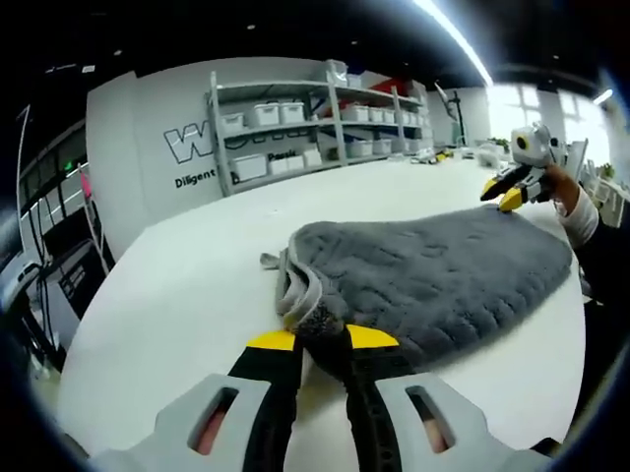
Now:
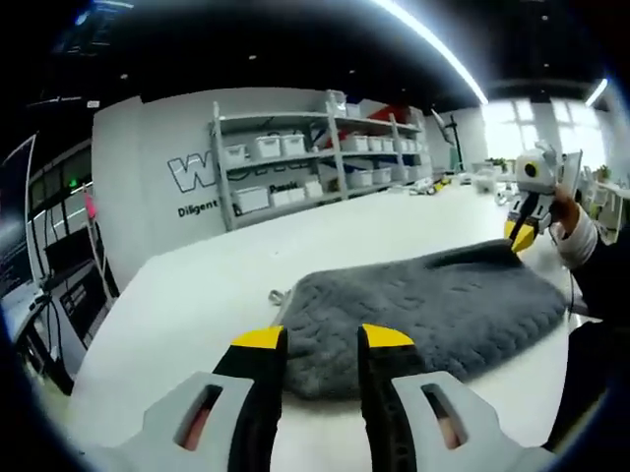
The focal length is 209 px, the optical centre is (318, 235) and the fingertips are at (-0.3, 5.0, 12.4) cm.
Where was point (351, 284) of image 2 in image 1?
[362, 233]
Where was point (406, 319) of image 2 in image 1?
[426, 269]
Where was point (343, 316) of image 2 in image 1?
[364, 265]
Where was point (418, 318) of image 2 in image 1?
[435, 269]
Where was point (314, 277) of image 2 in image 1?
[313, 227]
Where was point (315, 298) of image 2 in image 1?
[322, 250]
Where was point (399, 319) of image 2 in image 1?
[421, 268]
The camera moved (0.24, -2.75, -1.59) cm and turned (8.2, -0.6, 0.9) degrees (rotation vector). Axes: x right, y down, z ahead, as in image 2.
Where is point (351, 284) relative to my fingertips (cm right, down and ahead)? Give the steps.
Match in image 1: (362, 233)
Lens distortion: too large to triangulate
Estimated depth ≈ 22.7 cm
Right of the camera ≈ 3.7 cm
Down from the camera ≈ 5.5 cm
Offset = (right, down, depth) - fingertips = (3.7, 5.5, 22.7) - (-0.3, 5.0, 12.4) = (4.0, 0.5, 10.3) cm
Would the fingertips close on that exact spot? no
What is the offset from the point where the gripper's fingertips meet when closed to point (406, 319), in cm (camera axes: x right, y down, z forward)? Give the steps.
Match in image 1: (426, 269)
Lens distortion: too large to triangulate
Estimated depth ≈ 16.5 cm
Right of the camera ≈ 7.9 cm
Down from the camera ≈ 7.5 cm
Offset = (right, down, depth) - fingertips = (7.9, 7.5, 16.5) - (-0.3, 5.0, 12.4) = (8.2, 2.5, 4.1) cm
Would the fingertips close on that exact spot? no
